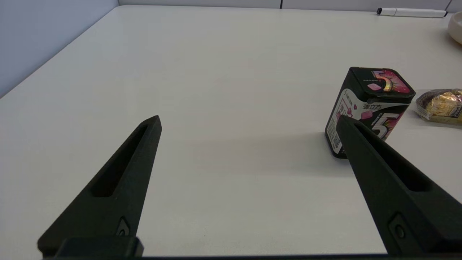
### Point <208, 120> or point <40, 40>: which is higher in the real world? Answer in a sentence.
The one that's higher is point <40, 40>.

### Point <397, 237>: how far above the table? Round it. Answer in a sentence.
Relative to the table, the height of point <397, 237> is 10 cm.

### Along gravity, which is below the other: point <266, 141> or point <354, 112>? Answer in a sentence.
The one that's lower is point <266, 141>.

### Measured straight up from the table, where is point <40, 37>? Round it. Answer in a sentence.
Point <40, 37> is 3 cm above the table.

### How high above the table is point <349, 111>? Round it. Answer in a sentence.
Measured up from the table, point <349, 111> is at 5 cm.

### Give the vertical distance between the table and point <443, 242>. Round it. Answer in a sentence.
Measured up from the table, point <443, 242> is at 11 cm.

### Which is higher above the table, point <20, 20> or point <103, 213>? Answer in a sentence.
Of point <20, 20> and point <103, 213>, point <103, 213> is higher.

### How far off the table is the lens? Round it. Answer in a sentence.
The camera is 17 cm above the table.

